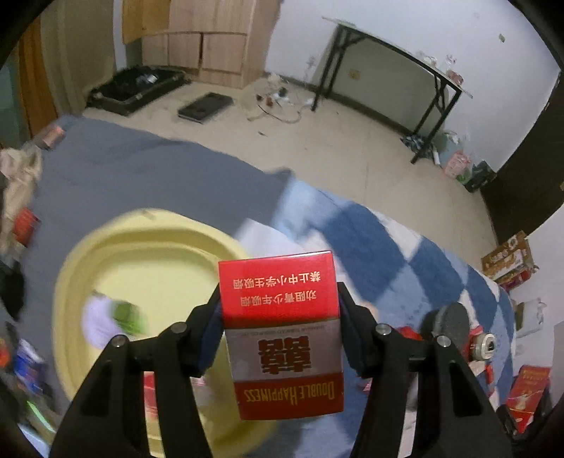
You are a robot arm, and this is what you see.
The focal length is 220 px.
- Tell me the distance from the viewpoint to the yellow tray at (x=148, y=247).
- 210 millimetres
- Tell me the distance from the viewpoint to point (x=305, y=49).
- 1308 millimetres
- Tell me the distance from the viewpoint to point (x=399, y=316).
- 235 millimetres
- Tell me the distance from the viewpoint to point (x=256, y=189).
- 302 millimetres
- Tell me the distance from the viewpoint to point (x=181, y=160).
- 299 millimetres
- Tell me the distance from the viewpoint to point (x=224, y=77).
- 1324 millimetres
